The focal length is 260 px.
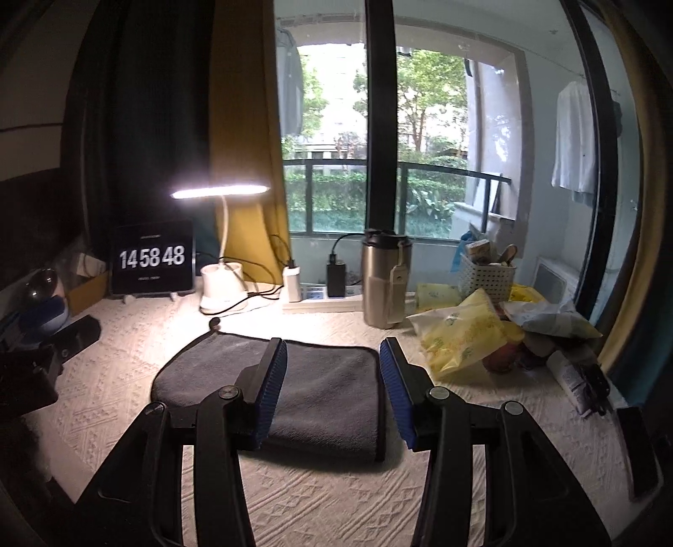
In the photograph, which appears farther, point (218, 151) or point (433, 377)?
point (218, 151)

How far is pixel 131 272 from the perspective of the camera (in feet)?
1.658

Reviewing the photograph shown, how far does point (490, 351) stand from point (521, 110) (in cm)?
232.9

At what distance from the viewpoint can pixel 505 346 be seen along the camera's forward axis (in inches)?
11.53

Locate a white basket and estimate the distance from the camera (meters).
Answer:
[488,278], 0.424 meters

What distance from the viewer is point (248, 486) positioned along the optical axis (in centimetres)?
17.7

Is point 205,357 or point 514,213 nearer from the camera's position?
point 205,357

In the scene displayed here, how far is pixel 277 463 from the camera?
0.208m

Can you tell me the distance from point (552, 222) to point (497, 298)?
209.9 centimetres

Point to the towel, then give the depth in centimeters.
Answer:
(328, 387), 30.1 centimeters

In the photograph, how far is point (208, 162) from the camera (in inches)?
19.24

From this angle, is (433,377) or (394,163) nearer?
(433,377)

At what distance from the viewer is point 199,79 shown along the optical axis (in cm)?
39.7

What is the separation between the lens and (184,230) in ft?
1.829

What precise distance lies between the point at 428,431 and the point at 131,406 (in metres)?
0.370

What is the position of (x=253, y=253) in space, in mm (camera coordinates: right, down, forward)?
(-174, -46, 547)

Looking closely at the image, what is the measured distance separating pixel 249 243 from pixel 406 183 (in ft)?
5.881

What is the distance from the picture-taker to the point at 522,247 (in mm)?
1829

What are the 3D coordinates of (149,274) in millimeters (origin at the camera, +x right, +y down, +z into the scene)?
(-449, 1, 520)
